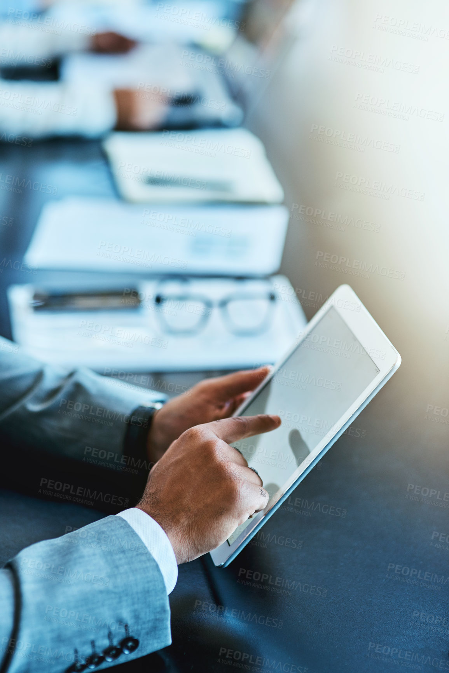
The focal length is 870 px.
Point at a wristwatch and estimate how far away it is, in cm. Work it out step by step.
Location: (140, 438)
Edges: (143, 486), (145, 402)
Span in pixels = √((145 - 143)² + (486 - 402)²) = 84 px
Real span ≈ 7.3 cm
Distance = focal length × real span / span in pixels = 870 × 7.3 / 84 = 75.6 cm
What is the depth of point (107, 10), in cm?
154.6
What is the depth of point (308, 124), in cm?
122.3
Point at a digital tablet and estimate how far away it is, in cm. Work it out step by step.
Location: (311, 402)
Edges: (219, 563), (364, 307)
Span in pixels = √((364 - 219)² + (563 - 307)²) = 294 px
Real span ≈ 23.0 cm
Distance = focal length × real span / span in pixels = 870 × 23.0 / 294 = 68.1 cm
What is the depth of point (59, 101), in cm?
126.1
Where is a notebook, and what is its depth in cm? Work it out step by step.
Location: (193, 166)
Edges: (109, 159), (273, 173)
Span in pixels = √((273 - 109)² + (173 - 159)²) = 165 px
Real span ≈ 21.6 cm
Distance = focal length × real span / span in pixels = 870 × 21.6 / 165 = 113.9 cm
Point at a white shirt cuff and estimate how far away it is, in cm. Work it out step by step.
Location: (154, 544)
Edges: (132, 507), (175, 582)
Span in pixels = √((175 - 132)² + (582 - 507)²) = 86 px
Real span ≈ 6.2 cm
Distance = focal length × real span / span in pixels = 870 × 6.2 / 86 = 62.7 cm
